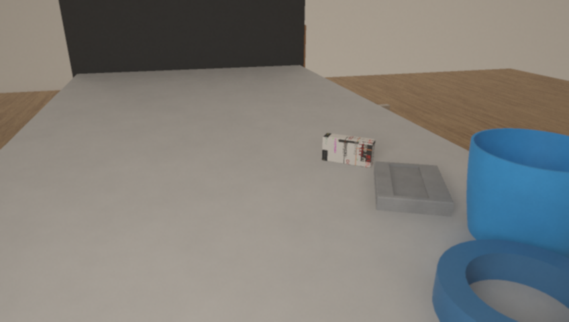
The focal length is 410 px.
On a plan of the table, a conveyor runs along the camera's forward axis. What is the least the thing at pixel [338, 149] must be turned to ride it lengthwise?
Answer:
67 deg
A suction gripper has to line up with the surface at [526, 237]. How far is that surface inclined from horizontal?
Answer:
80 deg
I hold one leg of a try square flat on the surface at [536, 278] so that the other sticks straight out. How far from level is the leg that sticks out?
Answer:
0 deg
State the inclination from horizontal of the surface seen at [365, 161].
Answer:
90 deg
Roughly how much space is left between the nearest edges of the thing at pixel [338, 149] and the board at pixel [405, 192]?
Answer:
0.013 m
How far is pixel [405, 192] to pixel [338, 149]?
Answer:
0.122 m
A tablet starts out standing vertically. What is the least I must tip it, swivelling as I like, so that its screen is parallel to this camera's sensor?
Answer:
22 deg
